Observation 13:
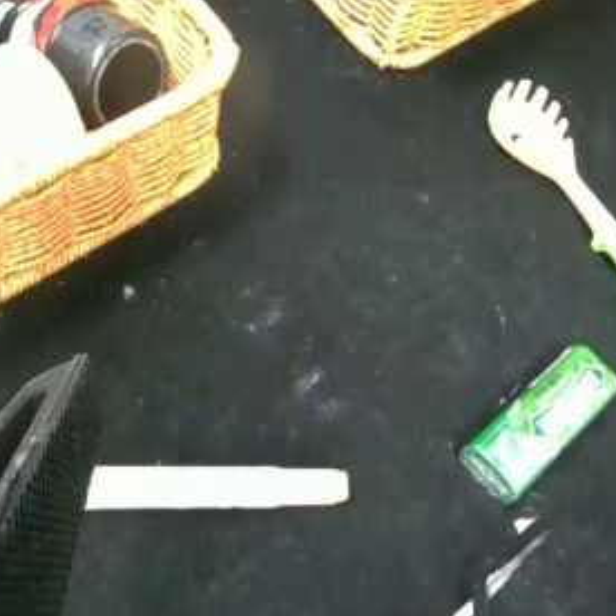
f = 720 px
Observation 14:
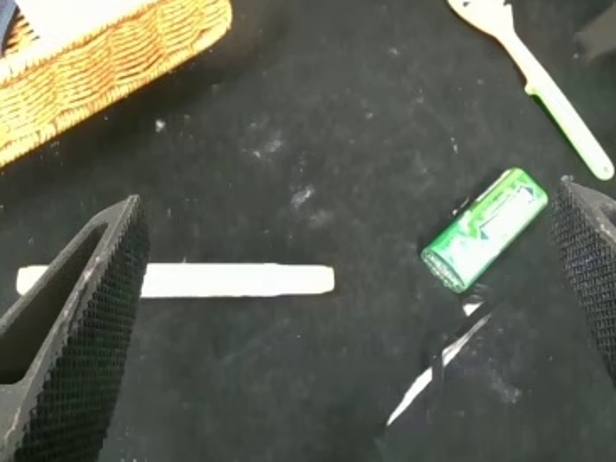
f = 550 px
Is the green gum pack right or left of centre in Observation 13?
Right.
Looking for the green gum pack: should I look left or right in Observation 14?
Right.
